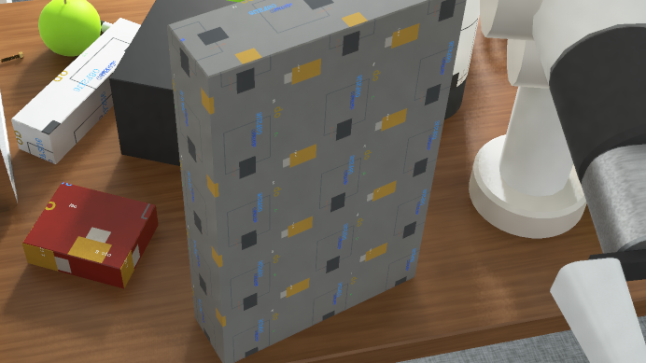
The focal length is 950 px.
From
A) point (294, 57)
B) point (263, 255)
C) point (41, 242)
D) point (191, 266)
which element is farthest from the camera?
point (41, 242)

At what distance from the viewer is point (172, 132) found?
87.1cm

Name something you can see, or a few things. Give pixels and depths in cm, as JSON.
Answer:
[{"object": "box", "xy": [74, 97], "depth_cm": 90.3}]

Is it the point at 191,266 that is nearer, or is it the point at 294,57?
the point at 294,57

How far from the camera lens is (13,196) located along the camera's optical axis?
83.8cm

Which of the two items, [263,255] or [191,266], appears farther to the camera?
[191,266]

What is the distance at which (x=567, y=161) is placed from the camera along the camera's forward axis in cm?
82.4

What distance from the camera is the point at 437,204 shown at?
0.883 meters

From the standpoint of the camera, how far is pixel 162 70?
84.9 cm

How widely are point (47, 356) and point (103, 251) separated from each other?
0.097 metres

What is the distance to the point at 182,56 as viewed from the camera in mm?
561

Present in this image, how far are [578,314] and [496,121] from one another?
57.3cm

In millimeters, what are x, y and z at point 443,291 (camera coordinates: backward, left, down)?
(-815, -103, 94)

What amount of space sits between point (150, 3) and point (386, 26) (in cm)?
55.0

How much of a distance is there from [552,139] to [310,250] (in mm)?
235

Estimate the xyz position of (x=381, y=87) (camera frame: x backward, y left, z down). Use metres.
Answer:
(-0.624, -0.038, -0.062)

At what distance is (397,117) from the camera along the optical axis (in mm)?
655

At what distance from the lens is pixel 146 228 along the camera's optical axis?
82.0 centimetres
